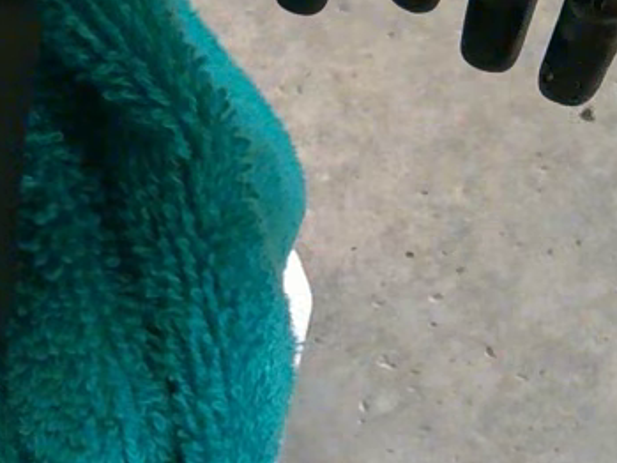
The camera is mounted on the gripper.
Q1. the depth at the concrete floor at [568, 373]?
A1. Roughly 49 centimetres

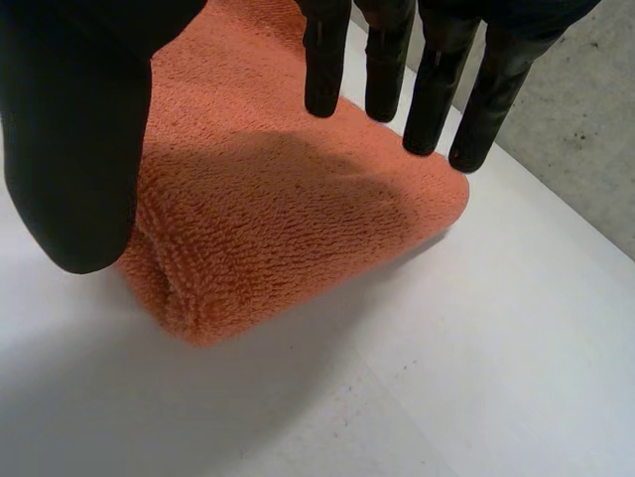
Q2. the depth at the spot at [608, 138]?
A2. Roughly 52 centimetres

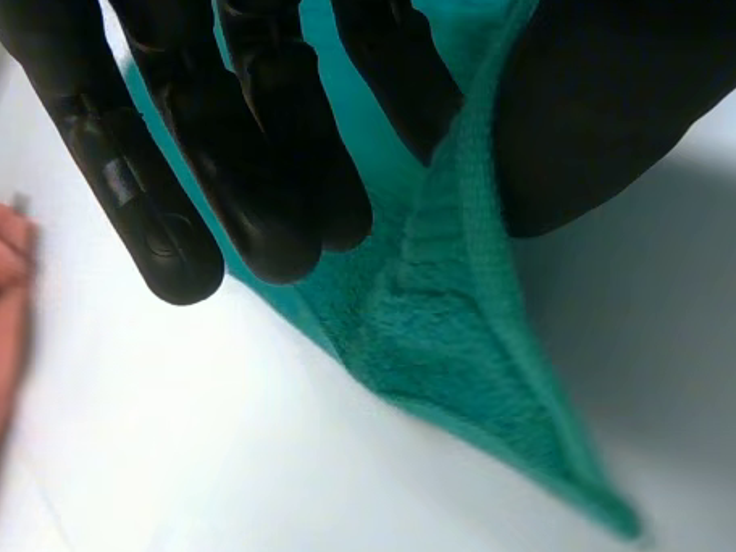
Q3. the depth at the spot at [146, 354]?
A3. Roughly 32 centimetres

